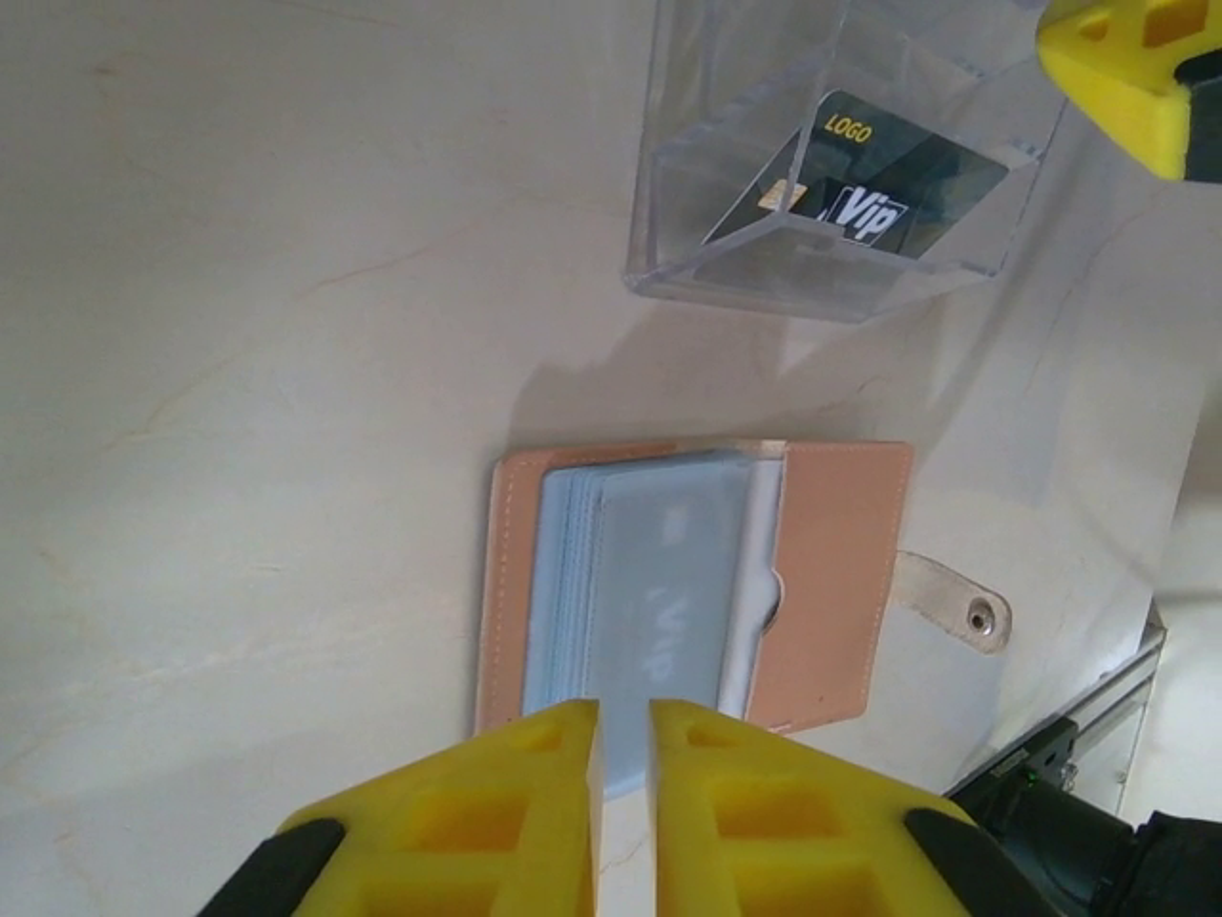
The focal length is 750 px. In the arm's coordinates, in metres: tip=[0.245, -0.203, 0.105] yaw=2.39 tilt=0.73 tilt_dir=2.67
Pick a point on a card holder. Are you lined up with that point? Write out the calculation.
Card holder: at (841, 574)
Going straight down, the gripper lands at: (351, 542)
Offset right in the image ≈ 0.158 m
Offset up in the image ≈ -0.048 m
Image right, in the arm's axes = (cos(yaw), sin(yaw)) = (cos(2.39), sin(2.39)) = (-0.731, 0.683)
Image up, in the arm's axes = (-sin(yaw), cos(yaw)) = (-0.683, -0.731)
Move = offset right * image right + offset up * image up = 0.158 * (-0.731, 0.683) + (-0.048) * (-0.683, -0.731) = (-0.083, 0.143) m
Goal = tip + move = (0.245, -0.203) + (-0.083, 0.143) = (0.162, -0.060) m
Distance to move = sqrt((-0.083)^2 + 0.143^2) = 0.165 m
Lined up (within 0.02 m)? 0.165 >= 0.02, so no
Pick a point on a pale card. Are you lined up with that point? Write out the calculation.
Pale card: at (669, 593)
Going straight down, the gripper lands at: (351, 542)
Offset right in the image ≈ 0.080 m
Offset up in the image ≈ -0.032 m
Image right, in the arm's axes = (cos(yaw), sin(yaw)) = (cos(2.39), sin(2.39)) = (-0.731, 0.683)
Image up, in the arm's axes = (-sin(yaw), cos(yaw)) = (-0.683, -0.731)
Move = offset right * image right + offset up * image up = 0.080 * (-0.731, 0.683) + (-0.032) * (-0.683, -0.731) = (-0.037, 0.078) m
Goal = tip + move = (0.245, -0.203) + (-0.037, 0.078) = (0.208, -0.125) m
Distance to move = sqrt((-0.037)^2 + 0.078^2) = 0.086 m
Lined up (within 0.02 m)? 0.086 >= 0.02, so no
